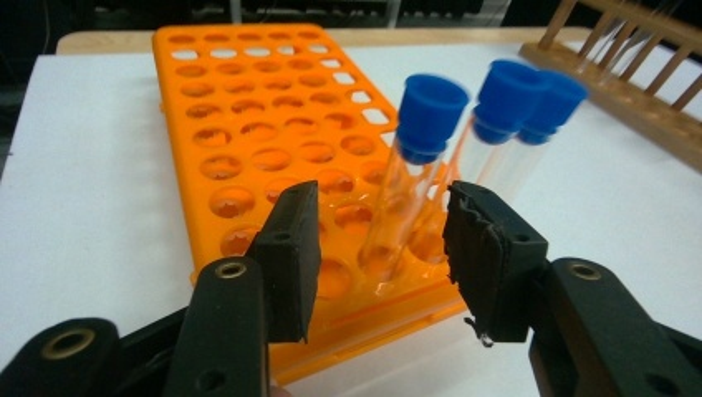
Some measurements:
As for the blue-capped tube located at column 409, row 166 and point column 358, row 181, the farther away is point column 358, row 181.
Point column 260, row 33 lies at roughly 0.265 m from the camera.
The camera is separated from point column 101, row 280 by 0.165 m.
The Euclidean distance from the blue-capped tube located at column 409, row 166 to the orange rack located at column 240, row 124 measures 0.115 m.
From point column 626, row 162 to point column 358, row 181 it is 0.276 m.
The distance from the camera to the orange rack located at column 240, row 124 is 0.184 m.
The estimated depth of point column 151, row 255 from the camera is 0.178 m.
